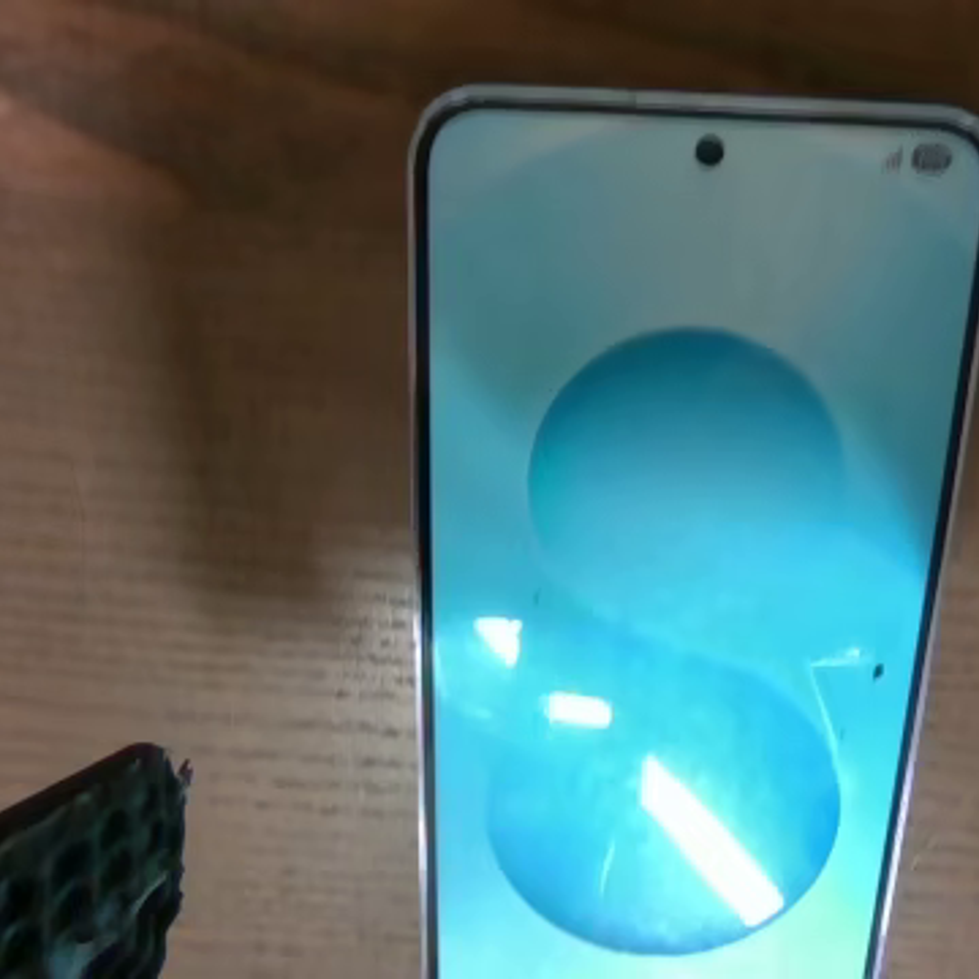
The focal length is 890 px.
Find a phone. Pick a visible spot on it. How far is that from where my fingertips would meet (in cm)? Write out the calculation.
Where the fingertips would meet: at (590, 804), depth ≈ 9.5 cm
Phone: at (705, 256), depth ≈ 10.4 cm
Ahead = object depth - fingertip depth = 10.4 - 9.5 = 0.9 cm
Right of the fingertips ≈ 1.3 cm
Down from the fingertips ≈ -6.1 cm
Total distance = sqrt(ahead^2 + right^2 + down^2) = sqrt(0.9^2 + 1.3^2 + (-6.1)^2) = 6.3 cm
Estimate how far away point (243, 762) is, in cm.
13.2
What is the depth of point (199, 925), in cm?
14.1
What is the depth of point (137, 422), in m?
0.12
